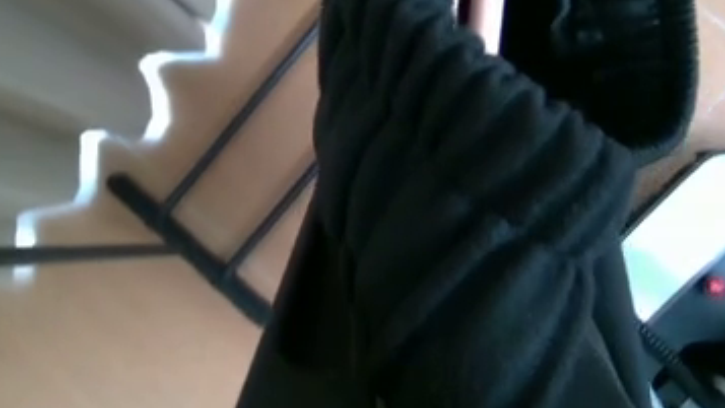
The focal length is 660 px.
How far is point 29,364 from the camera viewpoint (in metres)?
1.281

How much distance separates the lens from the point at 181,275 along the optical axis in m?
1.238

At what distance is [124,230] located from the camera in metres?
1.253

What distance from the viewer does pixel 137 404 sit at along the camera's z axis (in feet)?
4.050

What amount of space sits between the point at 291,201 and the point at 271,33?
323mm

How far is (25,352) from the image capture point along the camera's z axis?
1.283 metres

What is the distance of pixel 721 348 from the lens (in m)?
0.854

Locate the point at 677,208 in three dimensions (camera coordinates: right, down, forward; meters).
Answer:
(0.418, 0.005, 0.876)

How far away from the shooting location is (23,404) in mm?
1277

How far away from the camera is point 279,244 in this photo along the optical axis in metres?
1.209

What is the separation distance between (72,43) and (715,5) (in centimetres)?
106.1

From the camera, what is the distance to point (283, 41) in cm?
123.3

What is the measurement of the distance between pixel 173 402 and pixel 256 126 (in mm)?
536

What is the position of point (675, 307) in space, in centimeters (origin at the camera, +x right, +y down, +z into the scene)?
(40.5, 13.4, 85.5)

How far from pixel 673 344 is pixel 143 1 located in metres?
0.911

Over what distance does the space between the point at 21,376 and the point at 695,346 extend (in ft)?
3.897

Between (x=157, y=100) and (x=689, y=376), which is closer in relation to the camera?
(x=689, y=376)

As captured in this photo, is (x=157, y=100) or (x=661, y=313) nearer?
(x=661, y=313)

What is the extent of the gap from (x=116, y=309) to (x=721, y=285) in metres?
1.018

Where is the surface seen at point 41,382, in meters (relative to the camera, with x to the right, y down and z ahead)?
(-0.621, 0.347, 1.273)
